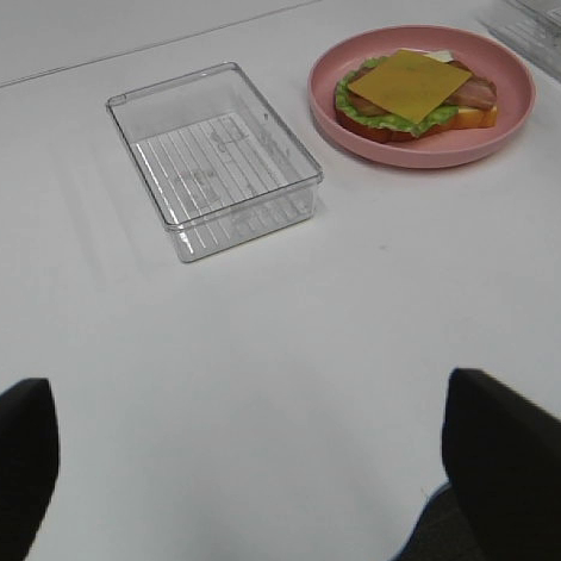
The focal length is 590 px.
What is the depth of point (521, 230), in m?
0.477
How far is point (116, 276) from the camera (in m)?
0.473
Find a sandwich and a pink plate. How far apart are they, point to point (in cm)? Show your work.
Sandwich: at (404, 95), depth ≈ 54.7 cm
Pink plate: at (454, 148), depth ≈ 53.9 cm
Offset across the image ≈ 6.6 cm
Depth offset = 54.7 − 53.9 = 0.8 cm
Total distance = √(offset across the image² + depth offset²) = √(6.6² + 0.8²) = 6.6 cm
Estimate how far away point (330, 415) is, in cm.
38.3
